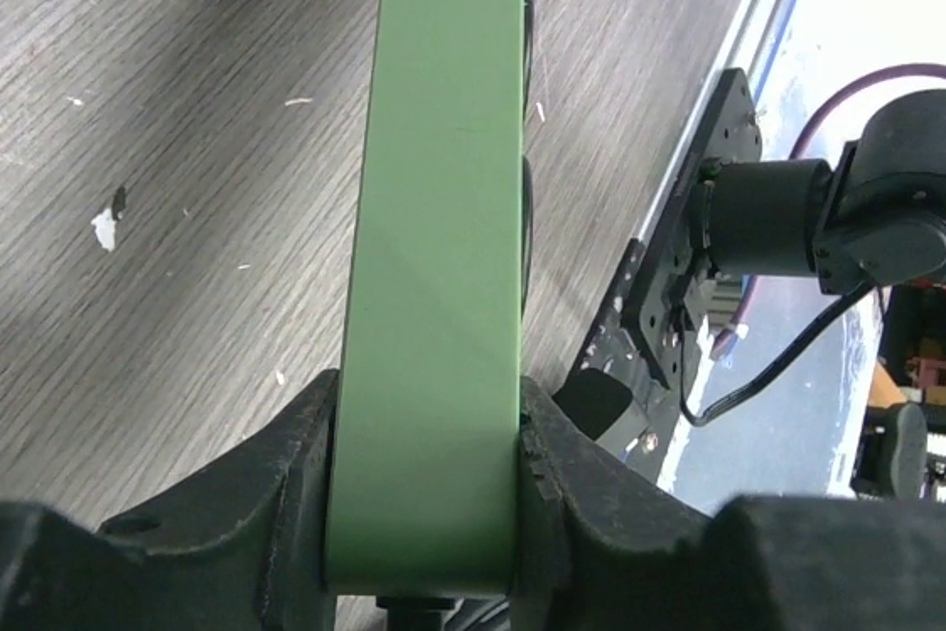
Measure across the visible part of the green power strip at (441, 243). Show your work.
Real size ≈ 2.8 cm
Endpoints: (354, 240), (521, 246)
Size in pixels = √((521 - 354)² + (246 - 240)²) = 167 px
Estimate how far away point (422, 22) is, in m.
0.14
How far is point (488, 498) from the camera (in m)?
0.11
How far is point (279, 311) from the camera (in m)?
0.20
